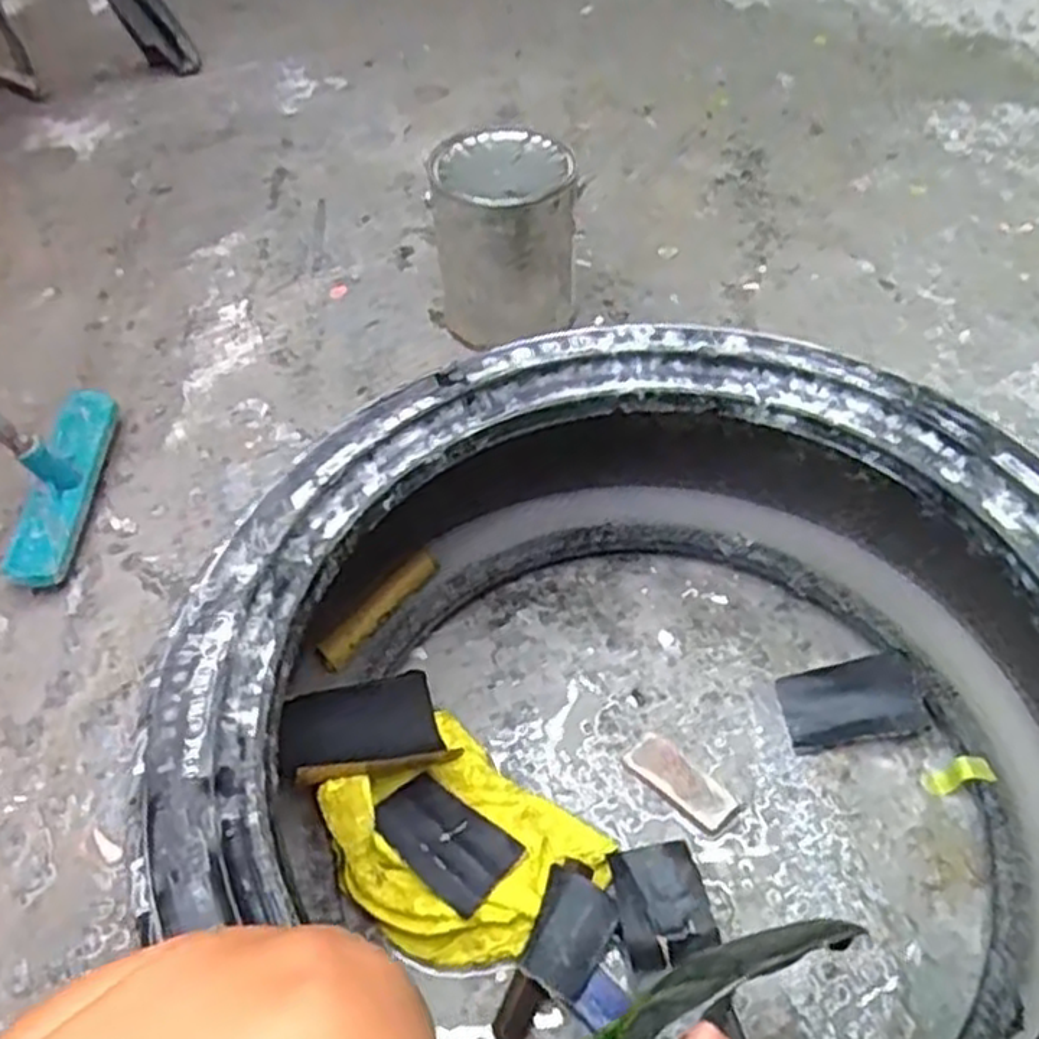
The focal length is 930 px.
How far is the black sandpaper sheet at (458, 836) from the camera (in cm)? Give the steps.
Endpoints: (387, 796), (496, 886)
Actual size ≈ 11.2 cm
Size in the image = √((496 − 387)² + (886 − 796)²) = 141 px
Depth = focal length × actual size ÷ size in the image = 930 × 11.2 ÷ 141 = 73.9 cm
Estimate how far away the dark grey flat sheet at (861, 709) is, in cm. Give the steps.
Endpoints: (785, 723), (919, 689)
Actual size ≈ 12.0 cm
Size in the image = √((919 − 785)² + (723 − 689)²) = 138 px
Depth = focal length × actual size ÷ size in the image = 930 × 12.0 ÷ 138 = 80.9 cm
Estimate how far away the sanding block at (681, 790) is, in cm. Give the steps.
Endpoints: (634, 744), (729, 824)
Actual size ≈ 10.4 cm
Size in the image = √((729 − 634)² + (824 − 744)²) = 124 px
Depth = focal length × actual size ÷ size in the image = 930 × 10.4 ÷ 124 = 78.0 cm
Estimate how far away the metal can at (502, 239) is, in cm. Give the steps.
Endpoints: (499, 128), (499, 345)
Actual size ≈ 25.4 cm
Size in the image = 345 − 128 = 217 px
Depth = focal length × actual size ÷ size in the image = 930 × 25.4 ÷ 217 = 108.9 cm
